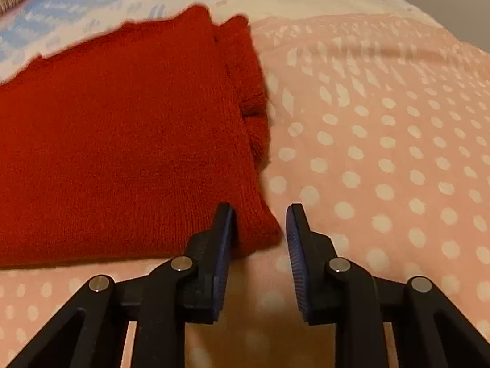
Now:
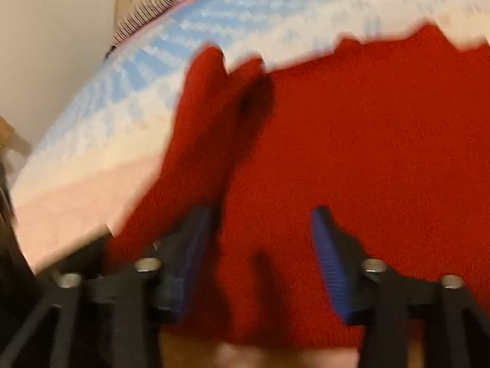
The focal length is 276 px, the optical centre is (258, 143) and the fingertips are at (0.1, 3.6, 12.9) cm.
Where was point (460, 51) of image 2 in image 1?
[217, 26]
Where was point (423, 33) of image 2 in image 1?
[191, 13]
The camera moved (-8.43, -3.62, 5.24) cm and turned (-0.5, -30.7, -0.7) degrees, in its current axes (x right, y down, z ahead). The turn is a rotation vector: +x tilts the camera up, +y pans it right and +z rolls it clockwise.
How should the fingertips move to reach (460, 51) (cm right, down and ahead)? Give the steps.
In image 1: (217, 26)
Lens distortion: too large to triangulate
Depth ≈ 18.5 cm
Right of the camera ≈ 17.8 cm
Down from the camera ≈ -8.1 cm
From the fingertips = (right, down, depth) - fingertips = (17.8, -8.1, 18.5) - (0.1, 3.6, 12.9) = (17.7, -11.7, 5.6) cm
Between the fingers? no
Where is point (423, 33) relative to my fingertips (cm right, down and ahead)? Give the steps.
In image 1: (191, 13)
Lens distortion: too large to triangulate
Depth ≈ 21.3 cm
Right of the camera ≈ 15.7 cm
Down from the camera ≈ -10.4 cm
From the fingertips = (right, down, depth) - fingertips = (15.7, -10.4, 21.3) - (0.1, 3.6, 12.9) = (15.6, -14.0, 8.4) cm
Between the fingers? no
